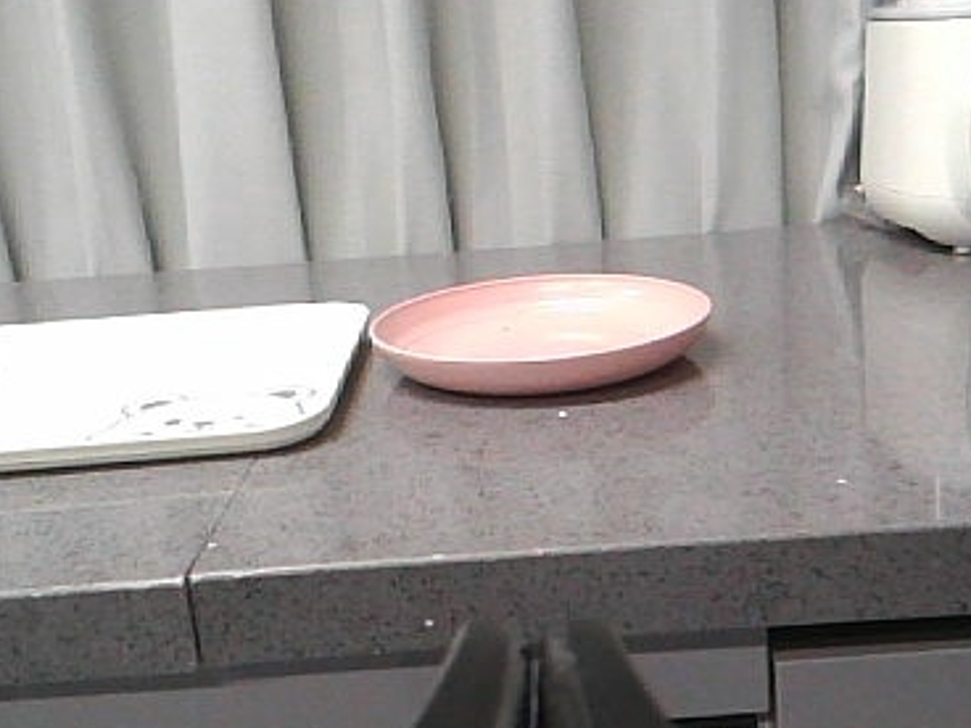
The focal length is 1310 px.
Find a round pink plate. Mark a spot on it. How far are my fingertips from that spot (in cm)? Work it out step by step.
Where the fingertips would meet: pixel (537, 717), depth ≈ 12.0 cm
Round pink plate: pixel (576, 331), depth ≈ 81.1 cm
Forward = object depth - fingertip depth = 81.1 - 12.0 = 69.1 cm
Right of the fingertips ≈ 2.5 cm
Down from the fingertips ≈ -6.8 cm
Distance = √(forward² + right² + down²) = √(69.1² + 2.5² + (-6.8)²) = 69.5 cm
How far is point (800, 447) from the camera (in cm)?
60.3
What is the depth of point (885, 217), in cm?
101.8
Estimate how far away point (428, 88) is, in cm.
109.4
